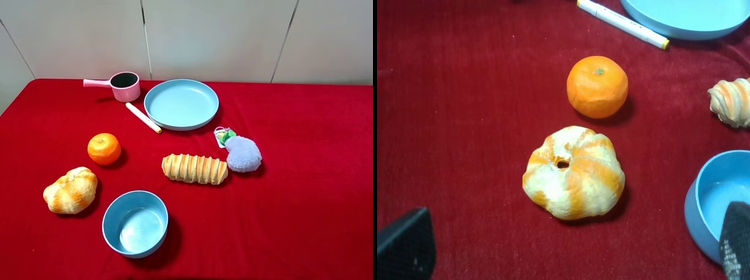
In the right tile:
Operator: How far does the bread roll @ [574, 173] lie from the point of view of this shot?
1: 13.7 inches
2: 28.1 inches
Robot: 1: 13.7 inches
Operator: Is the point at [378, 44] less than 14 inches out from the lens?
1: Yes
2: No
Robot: 2: No
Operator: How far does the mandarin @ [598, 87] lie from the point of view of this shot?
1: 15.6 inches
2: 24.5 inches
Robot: 1: 15.6 inches
